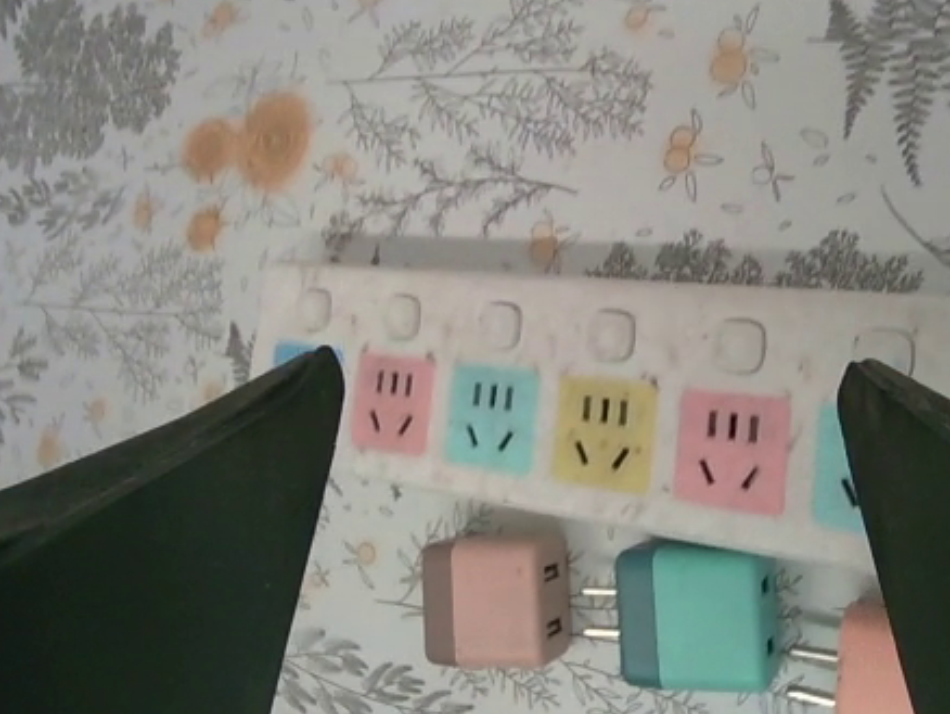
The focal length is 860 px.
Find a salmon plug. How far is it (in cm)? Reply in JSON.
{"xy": [877, 684], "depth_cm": 23.0}
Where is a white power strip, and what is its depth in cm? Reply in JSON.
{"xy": [703, 348], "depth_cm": 26.0}
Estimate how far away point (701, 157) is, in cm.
30.1
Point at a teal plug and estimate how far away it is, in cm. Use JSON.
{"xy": [699, 613], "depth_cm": 25.4}
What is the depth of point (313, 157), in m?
0.378
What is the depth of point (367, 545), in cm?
33.9
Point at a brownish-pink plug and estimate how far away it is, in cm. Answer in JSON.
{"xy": [497, 604], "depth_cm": 28.2}
